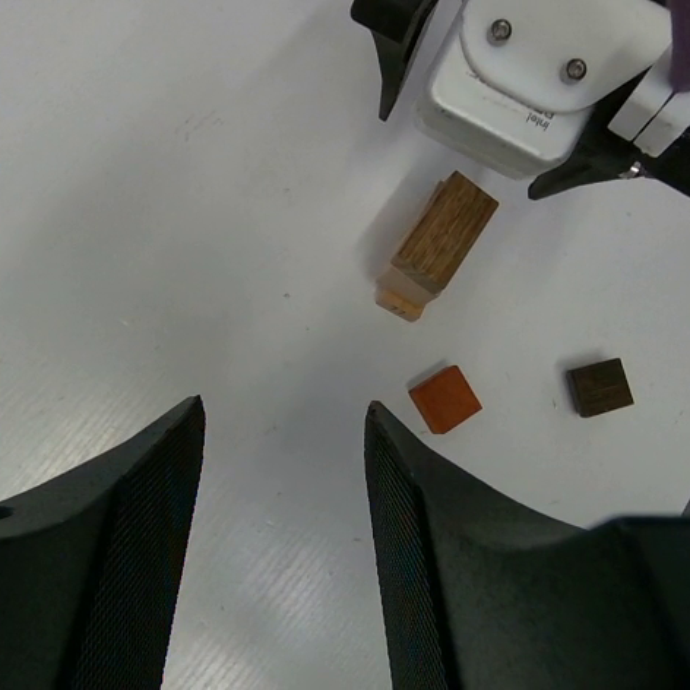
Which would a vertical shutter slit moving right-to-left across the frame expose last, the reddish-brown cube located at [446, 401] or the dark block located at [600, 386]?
the reddish-brown cube
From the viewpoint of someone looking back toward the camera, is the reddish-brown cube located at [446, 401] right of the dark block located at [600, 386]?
yes
